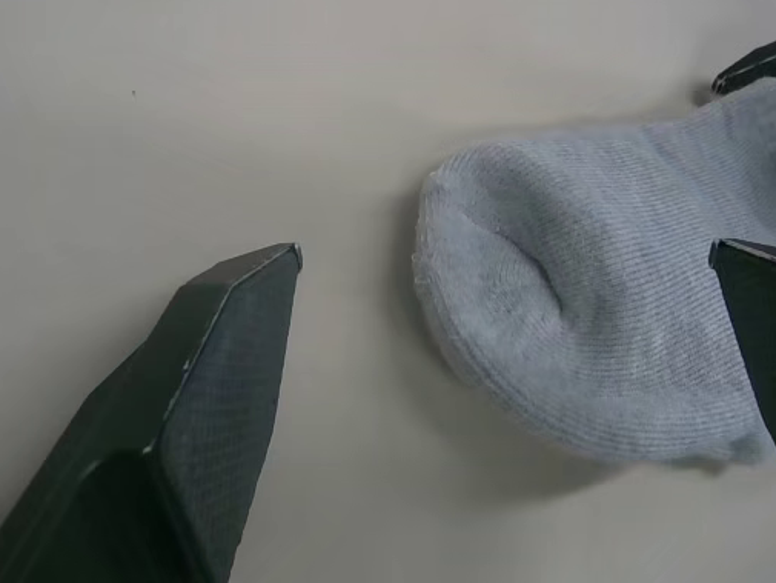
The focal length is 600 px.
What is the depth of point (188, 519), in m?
0.060
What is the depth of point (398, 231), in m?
0.129
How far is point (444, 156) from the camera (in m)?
0.143
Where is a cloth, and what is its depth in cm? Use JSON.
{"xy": [567, 286], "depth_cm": 12.1}
